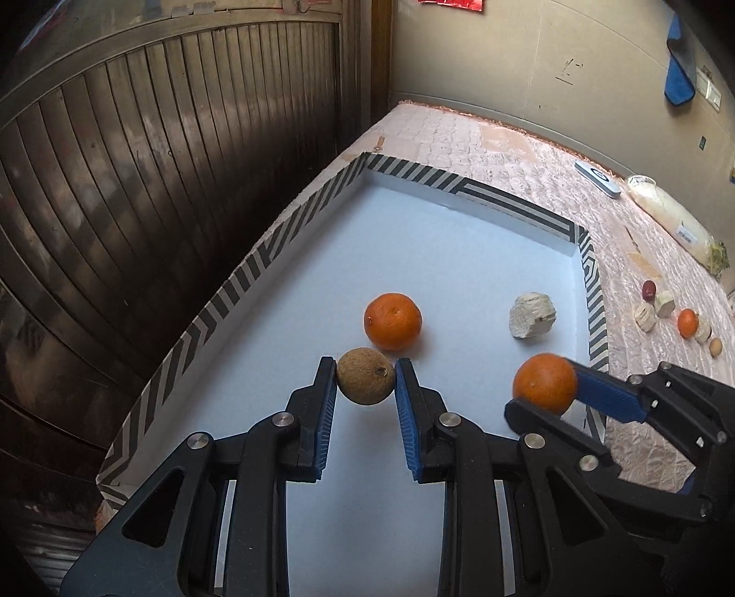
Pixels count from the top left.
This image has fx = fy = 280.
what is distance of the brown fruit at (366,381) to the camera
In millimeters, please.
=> 108
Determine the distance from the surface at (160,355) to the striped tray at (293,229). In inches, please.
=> 8.8
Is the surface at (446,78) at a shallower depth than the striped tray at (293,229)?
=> No
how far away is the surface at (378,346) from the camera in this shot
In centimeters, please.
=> 16.4
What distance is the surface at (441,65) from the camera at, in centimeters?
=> 52.5
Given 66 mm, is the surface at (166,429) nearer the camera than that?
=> No
